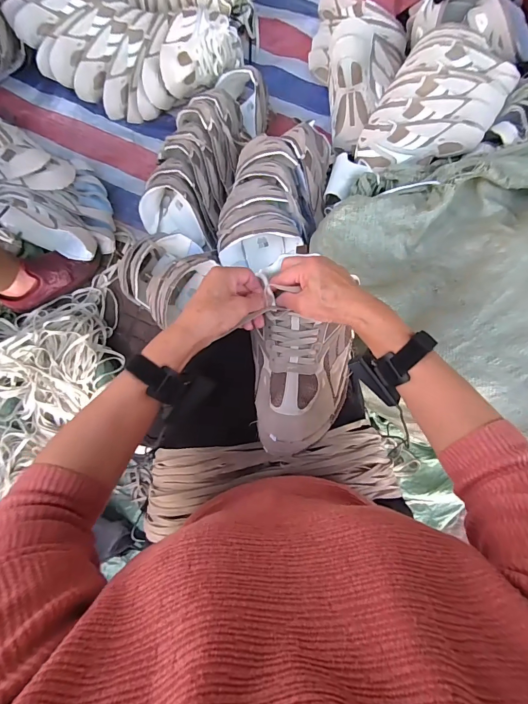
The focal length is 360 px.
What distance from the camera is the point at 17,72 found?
882 mm

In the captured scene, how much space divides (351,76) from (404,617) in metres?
0.887

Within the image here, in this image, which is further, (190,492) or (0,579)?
(190,492)

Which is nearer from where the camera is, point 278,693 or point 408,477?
point 278,693

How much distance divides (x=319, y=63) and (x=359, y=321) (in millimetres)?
799

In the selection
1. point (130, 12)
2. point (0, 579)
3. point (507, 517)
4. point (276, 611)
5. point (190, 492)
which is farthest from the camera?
point (130, 12)

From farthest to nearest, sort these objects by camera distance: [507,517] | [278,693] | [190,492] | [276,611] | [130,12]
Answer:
[130,12] > [190,492] > [507,517] > [276,611] > [278,693]

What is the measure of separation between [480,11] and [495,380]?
0.779m

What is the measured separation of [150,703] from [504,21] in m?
1.156

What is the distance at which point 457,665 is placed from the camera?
0.573ft

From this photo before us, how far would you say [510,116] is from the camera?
2.170 ft

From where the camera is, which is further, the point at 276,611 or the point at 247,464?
the point at 247,464

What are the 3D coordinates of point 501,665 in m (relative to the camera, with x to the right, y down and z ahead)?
(0.116, 0.153, 0.178)

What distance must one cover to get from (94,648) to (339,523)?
0.552 ft

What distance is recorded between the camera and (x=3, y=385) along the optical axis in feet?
2.664

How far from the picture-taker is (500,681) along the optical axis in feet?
0.563

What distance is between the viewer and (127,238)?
87.8cm

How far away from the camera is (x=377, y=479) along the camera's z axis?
460 mm

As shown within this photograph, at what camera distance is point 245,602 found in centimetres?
21.0

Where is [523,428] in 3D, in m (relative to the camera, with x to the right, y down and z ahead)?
(0.406, 0.118, 0.556)

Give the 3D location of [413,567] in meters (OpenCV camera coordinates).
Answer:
(0.095, 0.136, 0.229)

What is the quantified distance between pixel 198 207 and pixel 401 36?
1.935 ft

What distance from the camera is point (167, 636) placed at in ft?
0.641
